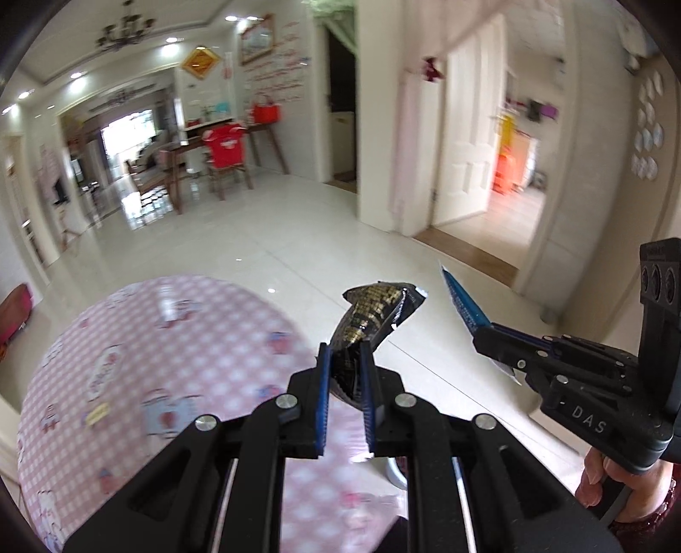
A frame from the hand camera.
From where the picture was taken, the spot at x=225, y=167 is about 245.8 centimeters away.
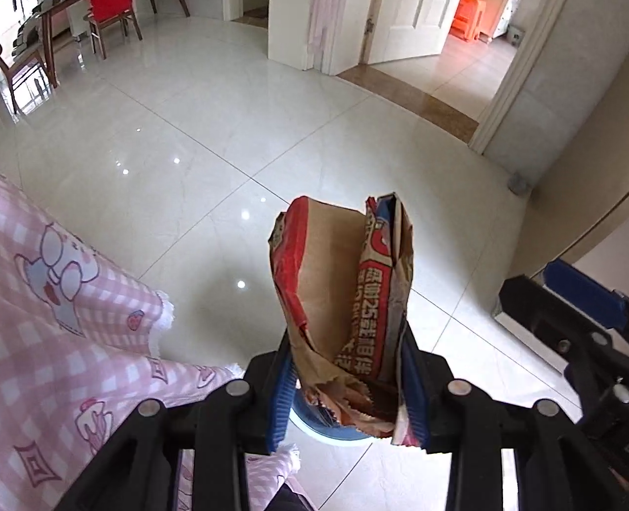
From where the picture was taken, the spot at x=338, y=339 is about 9.6 centimeters away.
